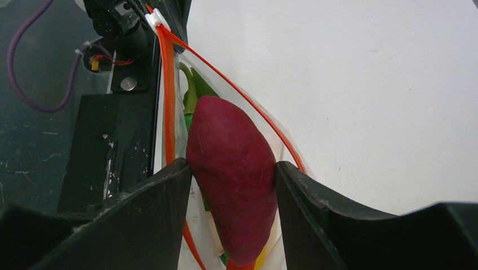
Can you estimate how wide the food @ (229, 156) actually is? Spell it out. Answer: four centimetres
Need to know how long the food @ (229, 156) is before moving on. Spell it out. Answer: ten centimetres
